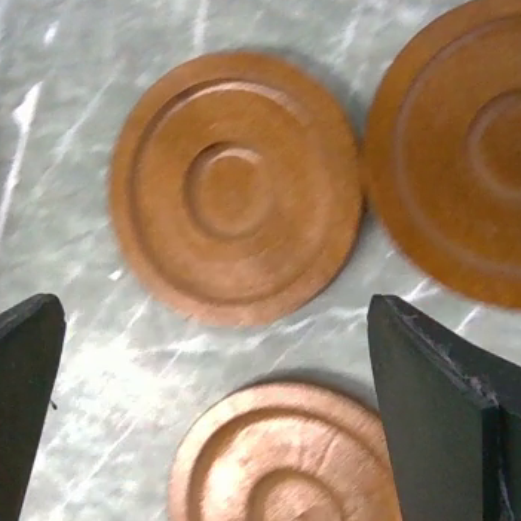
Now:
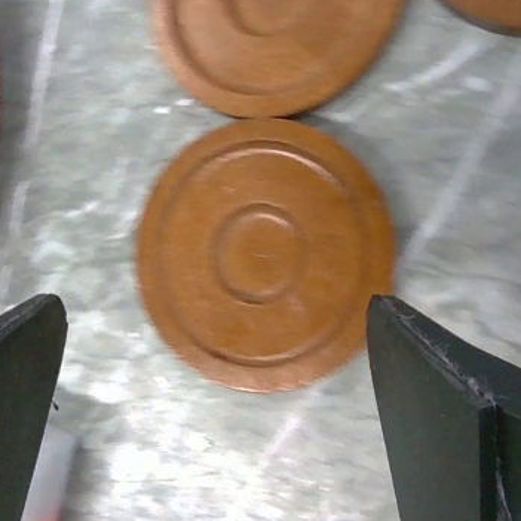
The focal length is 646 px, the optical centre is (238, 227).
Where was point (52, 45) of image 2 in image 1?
[15, 179]
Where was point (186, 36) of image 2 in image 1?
[143, 215]
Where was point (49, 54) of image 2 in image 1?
[12, 188]
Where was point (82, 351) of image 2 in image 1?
hidden
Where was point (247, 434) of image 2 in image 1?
out of view
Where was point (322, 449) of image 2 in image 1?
out of view
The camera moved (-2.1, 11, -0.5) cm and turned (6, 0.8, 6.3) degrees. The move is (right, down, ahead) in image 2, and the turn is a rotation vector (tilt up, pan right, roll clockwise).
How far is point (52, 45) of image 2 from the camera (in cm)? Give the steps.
Match in image 1: (15, 179)
Lens distortion: small
Corrected for the turn = (15, 179) rotated by (-6, -0.8, -6.3) degrees = (5, 272)
Parallax in y = 272 - 45 = 227 px
Pixels from centre = 272 - 227 = 45 px
Depth = (focal length * move down - pixels from centre * move ahead) / parallax = (646 * 11 - 45 * (-0.5)) / 227 = (7106 - (-22.5)) / 227 = 7128.5 / 227 = 31.4 cm
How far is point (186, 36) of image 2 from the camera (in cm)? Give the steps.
Match in image 1: (143, 215)
Lens distortion: small
Corrected for the turn = (143, 215) rotated by (-6, -0.8, -6.3) degrees = (136, 294)
Parallax in y = 294 - 36 = 258 px
Pixels from centre = 294 - 227 = 67 px
Depth = (focal length * move down - pixels from centre * move ahead) / parallax = (646 * 11 - 67 * (-0.5)) / 258 = (7106 - (-33.5)) / 258 = 7139.5 / 258 = 27.7 cm
